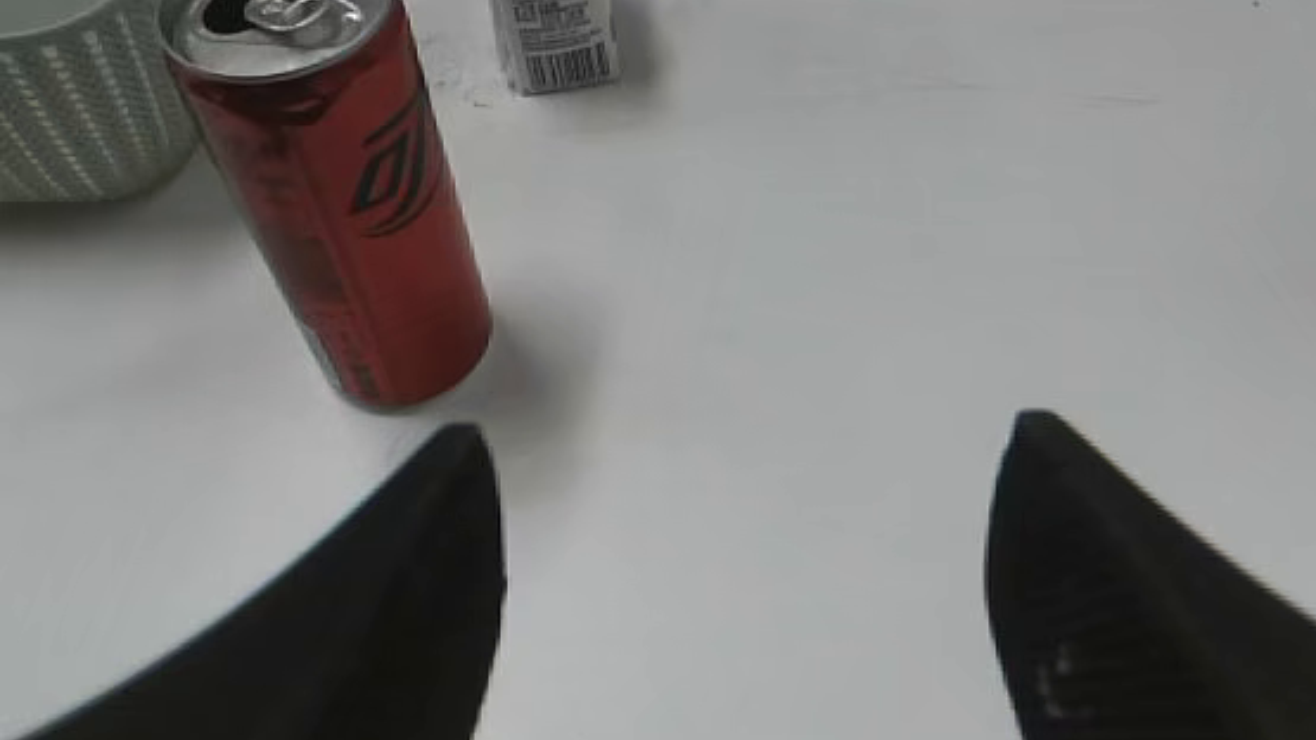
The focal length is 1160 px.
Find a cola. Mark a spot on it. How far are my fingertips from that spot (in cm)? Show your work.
Where the fingertips would meet: at (752, 516), depth ~ 12.1 cm
Cola: at (359, 200), depth ~ 29.2 cm
Ahead = object depth - fingertip depth = 29.2 - 12.1 = 17.1 cm
Right of the fingertips ~ -10.0 cm
Down from the fingertips ~ -4.3 cm
Total distance = sqrt(ahead**2 + right**2 + down**2) = sqrt(17.1**2 + (-10.0)**2 + (-4.3)**2) = 20.3 cm
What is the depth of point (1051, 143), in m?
0.438
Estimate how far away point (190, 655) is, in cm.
8.0
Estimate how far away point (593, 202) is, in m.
0.419
